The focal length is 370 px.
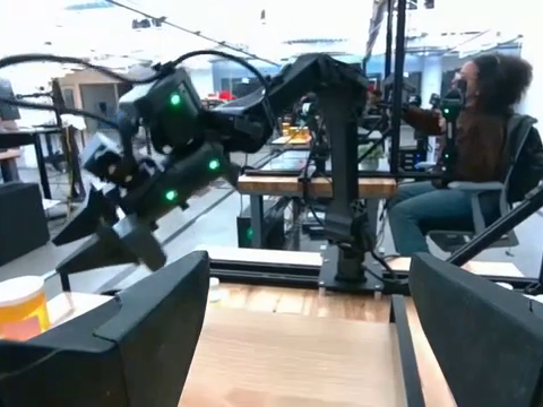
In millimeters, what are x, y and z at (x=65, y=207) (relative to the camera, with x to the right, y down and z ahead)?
(-2155, 42, 3878)

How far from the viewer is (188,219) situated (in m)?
3.683

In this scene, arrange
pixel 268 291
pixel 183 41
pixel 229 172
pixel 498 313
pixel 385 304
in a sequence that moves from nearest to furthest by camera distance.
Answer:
pixel 498 313
pixel 229 172
pixel 385 304
pixel 268 291
pixel 183 41

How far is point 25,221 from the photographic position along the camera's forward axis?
118.42 inches

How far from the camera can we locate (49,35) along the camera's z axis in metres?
4.673

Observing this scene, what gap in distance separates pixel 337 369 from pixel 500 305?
273mm

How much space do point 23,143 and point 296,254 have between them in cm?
362.2

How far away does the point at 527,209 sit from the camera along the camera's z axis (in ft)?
1.979

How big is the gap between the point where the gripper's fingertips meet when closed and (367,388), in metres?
0.230

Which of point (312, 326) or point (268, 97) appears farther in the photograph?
point (268, 97)

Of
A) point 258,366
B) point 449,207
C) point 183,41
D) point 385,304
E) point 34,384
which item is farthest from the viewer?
point 183,41

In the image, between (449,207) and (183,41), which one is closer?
(449,207)

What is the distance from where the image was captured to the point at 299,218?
2.630 meters

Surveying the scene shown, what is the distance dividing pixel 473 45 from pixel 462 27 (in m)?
0.253

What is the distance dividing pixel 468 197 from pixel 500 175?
15.5 centimetres

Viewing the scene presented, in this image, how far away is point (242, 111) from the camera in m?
0.406

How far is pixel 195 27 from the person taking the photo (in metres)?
4.811

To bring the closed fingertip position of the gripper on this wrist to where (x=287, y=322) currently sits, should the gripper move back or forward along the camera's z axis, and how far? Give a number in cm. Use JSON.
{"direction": "forward", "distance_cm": 27.4}

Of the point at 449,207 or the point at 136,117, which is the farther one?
the point at 449,207

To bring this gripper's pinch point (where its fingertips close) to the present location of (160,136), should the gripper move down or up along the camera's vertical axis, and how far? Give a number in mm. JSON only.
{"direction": "up", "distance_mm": 91}

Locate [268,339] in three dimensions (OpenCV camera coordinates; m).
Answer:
(-0.003, 0.133, 0.356)

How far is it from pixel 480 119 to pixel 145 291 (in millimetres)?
1754

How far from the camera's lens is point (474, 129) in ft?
5.060

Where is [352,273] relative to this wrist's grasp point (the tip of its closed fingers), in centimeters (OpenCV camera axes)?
(14.5, 11.7, 60.6)

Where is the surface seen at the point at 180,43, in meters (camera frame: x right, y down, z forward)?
(-1.192, -2.098, 4.841)

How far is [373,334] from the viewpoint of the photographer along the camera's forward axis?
358 mm

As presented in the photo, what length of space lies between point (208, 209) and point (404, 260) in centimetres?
329.4
